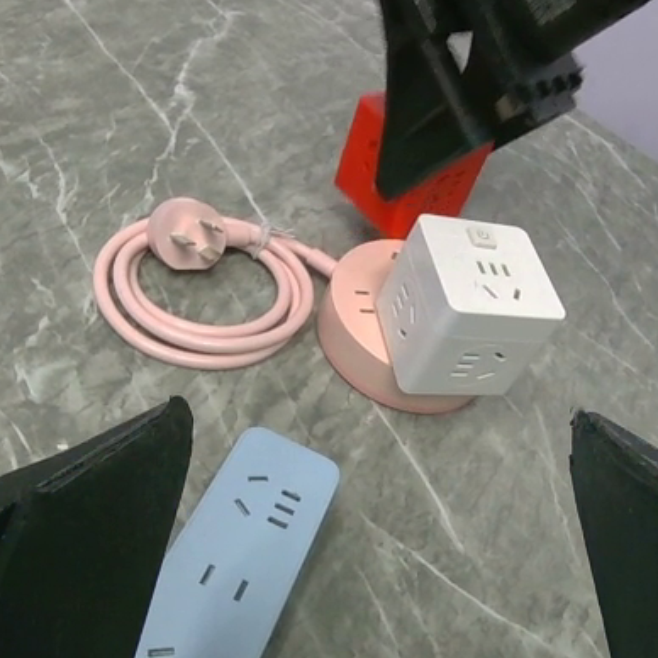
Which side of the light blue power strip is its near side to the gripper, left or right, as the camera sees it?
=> Right.
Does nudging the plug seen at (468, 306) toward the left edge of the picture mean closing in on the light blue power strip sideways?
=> Yes.
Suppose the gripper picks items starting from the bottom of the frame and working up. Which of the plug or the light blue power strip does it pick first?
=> The light blue power strip.
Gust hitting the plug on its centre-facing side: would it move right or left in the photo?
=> Right.
